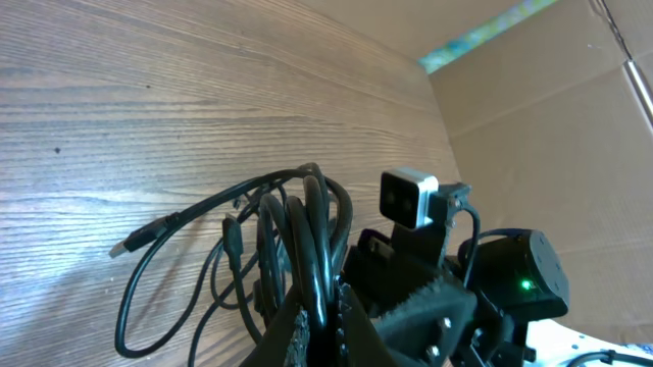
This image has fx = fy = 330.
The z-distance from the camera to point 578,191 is 31.3 in.
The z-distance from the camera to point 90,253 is 11.6 in.
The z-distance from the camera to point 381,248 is 11.6 in.
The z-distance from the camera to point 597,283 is 30.5 in.
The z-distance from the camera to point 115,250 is 12.1 in.
